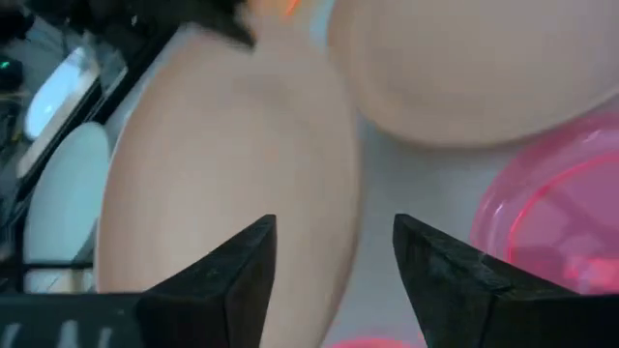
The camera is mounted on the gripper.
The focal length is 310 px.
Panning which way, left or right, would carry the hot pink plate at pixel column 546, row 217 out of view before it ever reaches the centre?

left

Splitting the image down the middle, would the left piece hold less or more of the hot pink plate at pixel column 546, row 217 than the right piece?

less

